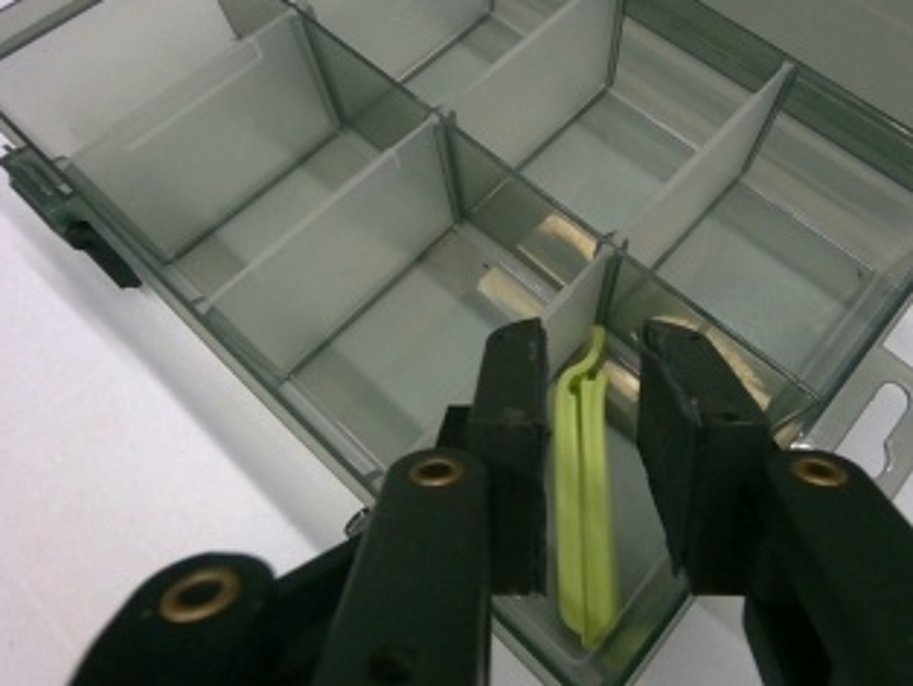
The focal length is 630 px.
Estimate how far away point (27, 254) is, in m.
0.168
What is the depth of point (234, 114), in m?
0.152
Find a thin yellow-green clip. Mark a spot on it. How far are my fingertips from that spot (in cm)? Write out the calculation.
Where the fingertips would meet: at (589, 373), depth ≈ 11.2 cm
Thin yellow-green clip: at (582, 481), depth ≈ 13.5 cm
Ahead = object depth - fingertip depth = 13.5 - 11.2 = 2.3 cm
Right of the fingertips ≈ 0.0 cm
Down from the fingertips ≈ 2.4 cm
Distance = sqrt(ahead^2 + right^2 + down^2) = sqrt(2.3^2 + 0.0^2 + 2.4^2) = 3.3 cm
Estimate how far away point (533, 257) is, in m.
0.155
